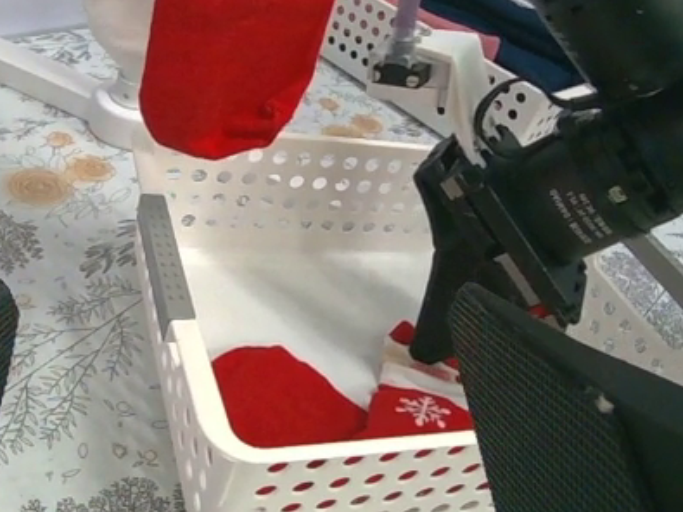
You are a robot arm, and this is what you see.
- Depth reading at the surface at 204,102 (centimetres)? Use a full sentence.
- From the lens, the surface at 204,102 is about 28.4 centimeters away.
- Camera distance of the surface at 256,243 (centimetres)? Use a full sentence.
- Along the camera's viewing axis, the surface at 256,243 is 45.7 centimeters out.
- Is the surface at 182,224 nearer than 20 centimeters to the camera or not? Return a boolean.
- False
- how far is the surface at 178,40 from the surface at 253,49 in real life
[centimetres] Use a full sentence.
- The real-world distance between the surface at 253,49 and the surface at 178,40 is approximately 3.0 centimeters.
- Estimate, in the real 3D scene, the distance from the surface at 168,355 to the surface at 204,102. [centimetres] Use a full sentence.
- A straight line from the surface at 168,355 to the surface at 204,102 would be 11.7 centimeters long.
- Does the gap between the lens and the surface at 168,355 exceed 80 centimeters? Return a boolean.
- False
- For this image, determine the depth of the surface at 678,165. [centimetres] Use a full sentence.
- From the viewpoint of this photo, the surface at 678,165 is 31.7 centimeters away.
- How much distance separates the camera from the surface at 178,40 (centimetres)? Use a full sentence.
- Relative to the camera, the surface at 178,40 sits at a depth of 26.3 centimeters.
